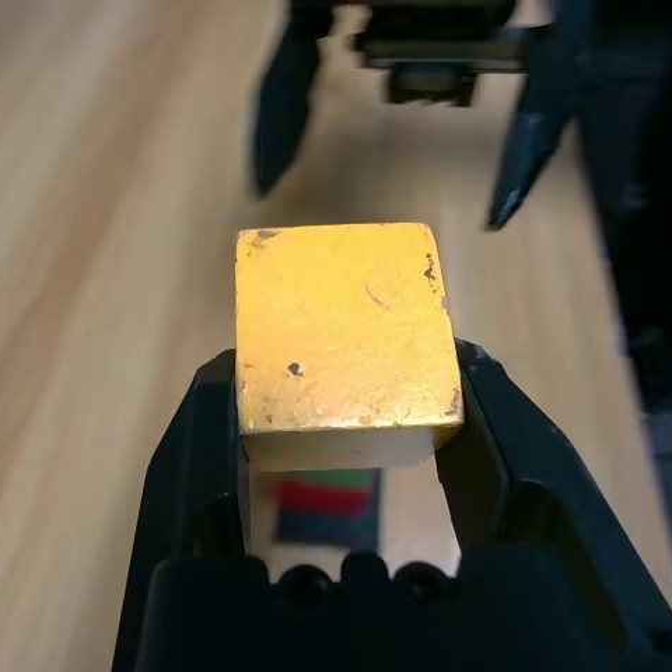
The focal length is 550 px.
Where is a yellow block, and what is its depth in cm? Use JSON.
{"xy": [346, 335], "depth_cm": 10.6}
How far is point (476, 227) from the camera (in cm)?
34.5
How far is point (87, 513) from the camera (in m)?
0.26
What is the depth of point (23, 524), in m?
0.25
